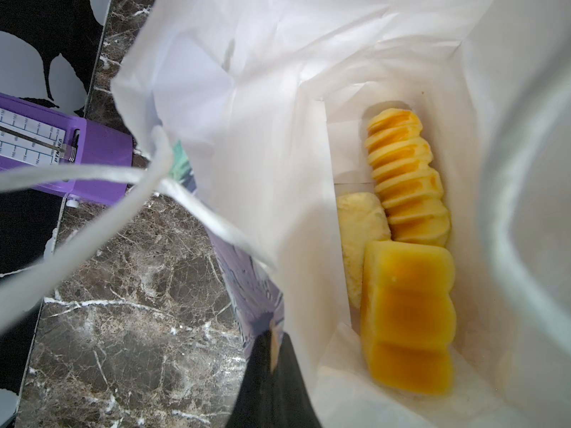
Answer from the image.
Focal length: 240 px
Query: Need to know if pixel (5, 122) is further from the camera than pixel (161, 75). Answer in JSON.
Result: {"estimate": true}
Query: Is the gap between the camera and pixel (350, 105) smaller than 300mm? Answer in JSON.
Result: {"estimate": true}
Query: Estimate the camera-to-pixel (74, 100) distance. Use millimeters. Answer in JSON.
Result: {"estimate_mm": 355}
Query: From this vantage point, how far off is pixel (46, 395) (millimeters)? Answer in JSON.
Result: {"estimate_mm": 289}
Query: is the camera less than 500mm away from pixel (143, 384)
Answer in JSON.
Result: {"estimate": true}
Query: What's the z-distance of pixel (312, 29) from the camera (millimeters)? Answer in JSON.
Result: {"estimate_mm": 107}
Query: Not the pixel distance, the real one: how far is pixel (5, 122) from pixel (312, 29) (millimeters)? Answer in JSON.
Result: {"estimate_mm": 274}
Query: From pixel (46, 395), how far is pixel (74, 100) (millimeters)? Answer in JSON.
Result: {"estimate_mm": 396}
